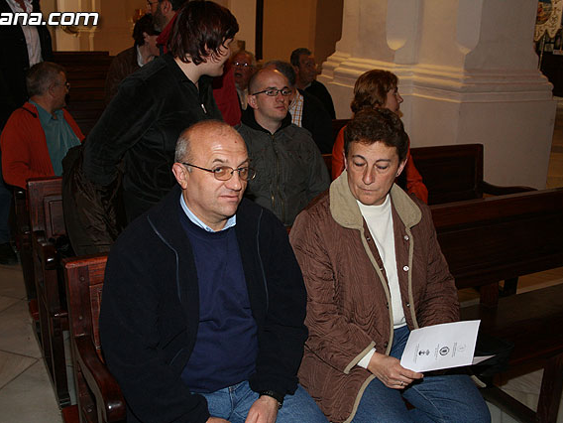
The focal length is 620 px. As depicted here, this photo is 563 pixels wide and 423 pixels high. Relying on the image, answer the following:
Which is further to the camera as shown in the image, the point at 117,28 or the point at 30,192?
the point at 117,28

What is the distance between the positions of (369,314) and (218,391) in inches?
26.5

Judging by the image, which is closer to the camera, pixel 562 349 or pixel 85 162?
pixel 85 162

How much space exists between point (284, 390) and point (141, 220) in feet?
2.55

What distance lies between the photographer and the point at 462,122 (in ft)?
20.0

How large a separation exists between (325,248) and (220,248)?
1.56ft

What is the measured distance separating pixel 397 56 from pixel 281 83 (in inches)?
141

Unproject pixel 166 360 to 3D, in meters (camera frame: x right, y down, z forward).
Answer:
(-0.39, 0.50, 2.08)

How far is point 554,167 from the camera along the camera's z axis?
32.0ft

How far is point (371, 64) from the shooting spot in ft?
22.4

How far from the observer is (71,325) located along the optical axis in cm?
242

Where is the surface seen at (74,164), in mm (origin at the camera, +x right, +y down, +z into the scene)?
(-942, -215, 2827)

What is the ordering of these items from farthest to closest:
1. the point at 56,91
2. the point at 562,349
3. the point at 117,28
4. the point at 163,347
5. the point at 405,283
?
the point at 117,28 > the point at 56,91 > the point at 562,349 > the point at 405,283 > the point at 163,347

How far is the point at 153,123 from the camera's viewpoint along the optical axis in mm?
2702

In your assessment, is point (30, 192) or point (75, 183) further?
point (30, 192)

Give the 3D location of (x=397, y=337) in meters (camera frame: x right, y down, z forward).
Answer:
(0.49, 0.52, 2.61)

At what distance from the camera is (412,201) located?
2.67 meters

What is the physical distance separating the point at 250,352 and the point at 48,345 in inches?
71.8

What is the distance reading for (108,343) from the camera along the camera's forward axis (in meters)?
2.01

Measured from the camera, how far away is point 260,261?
87.8 inches

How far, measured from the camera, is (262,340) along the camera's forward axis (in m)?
2.25

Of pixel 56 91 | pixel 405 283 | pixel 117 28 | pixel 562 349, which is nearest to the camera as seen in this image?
pixel 405 283

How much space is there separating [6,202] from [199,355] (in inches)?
142
